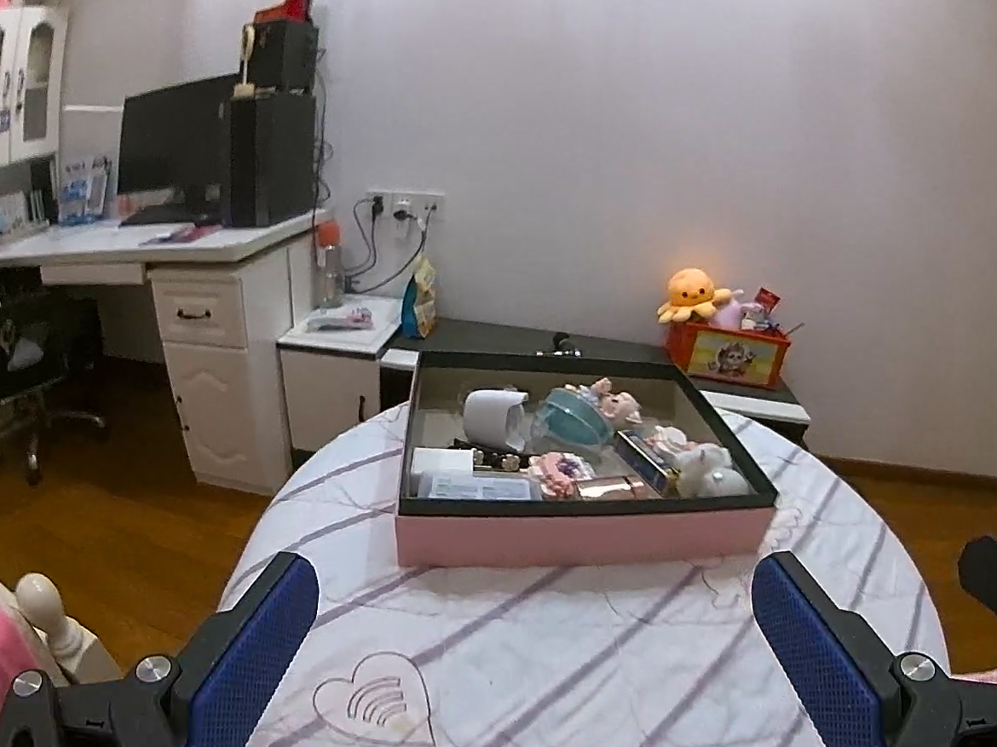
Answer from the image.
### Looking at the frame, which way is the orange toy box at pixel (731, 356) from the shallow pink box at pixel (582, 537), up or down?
Up

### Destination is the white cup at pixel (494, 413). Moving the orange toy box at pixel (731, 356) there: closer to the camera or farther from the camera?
Closer

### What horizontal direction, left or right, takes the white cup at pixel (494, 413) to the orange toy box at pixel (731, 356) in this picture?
Right

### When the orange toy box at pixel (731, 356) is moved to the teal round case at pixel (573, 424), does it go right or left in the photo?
Left

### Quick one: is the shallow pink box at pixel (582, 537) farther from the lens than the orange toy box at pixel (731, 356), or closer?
Closer

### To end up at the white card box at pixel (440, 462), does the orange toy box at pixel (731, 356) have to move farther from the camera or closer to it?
Closer

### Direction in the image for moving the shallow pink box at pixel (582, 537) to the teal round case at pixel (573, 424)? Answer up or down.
Up

